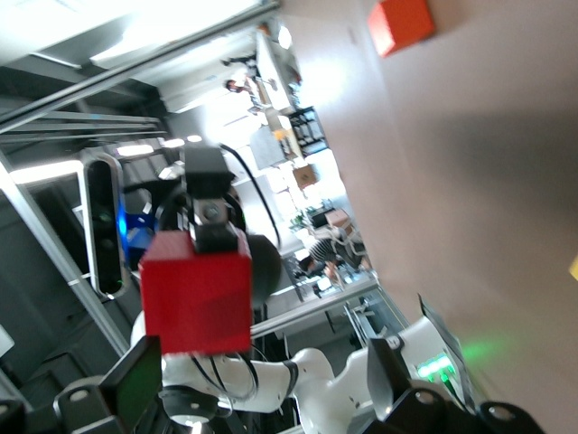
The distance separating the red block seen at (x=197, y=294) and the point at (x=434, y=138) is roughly 39.9 centimetres.
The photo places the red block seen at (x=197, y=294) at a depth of 20.4 centimetres.
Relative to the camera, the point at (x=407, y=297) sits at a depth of 102.7 centimetres.
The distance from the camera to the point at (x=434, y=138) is 47.4 centimetres.
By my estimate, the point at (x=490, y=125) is 34.7 centimetres from the camera.
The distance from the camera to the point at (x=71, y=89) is 118.8 centimetres.
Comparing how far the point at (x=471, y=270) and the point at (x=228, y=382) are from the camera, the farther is the point at (x=228, y=382).
